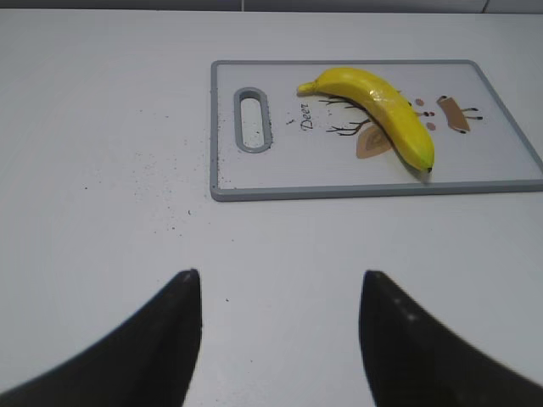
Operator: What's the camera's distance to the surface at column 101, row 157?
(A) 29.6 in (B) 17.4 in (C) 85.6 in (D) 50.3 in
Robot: (B) 17.4 in
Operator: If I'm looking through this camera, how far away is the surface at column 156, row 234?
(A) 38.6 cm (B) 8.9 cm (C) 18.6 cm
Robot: (A) 38.6 cm
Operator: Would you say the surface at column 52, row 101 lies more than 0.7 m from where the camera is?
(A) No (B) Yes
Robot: (A) No
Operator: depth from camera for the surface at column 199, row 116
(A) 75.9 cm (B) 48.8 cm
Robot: (B) 48.8 cm
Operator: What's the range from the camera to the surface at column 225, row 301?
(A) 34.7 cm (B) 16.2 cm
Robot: (A) 34.7 cm
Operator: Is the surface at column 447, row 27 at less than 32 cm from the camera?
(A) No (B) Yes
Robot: (A) No
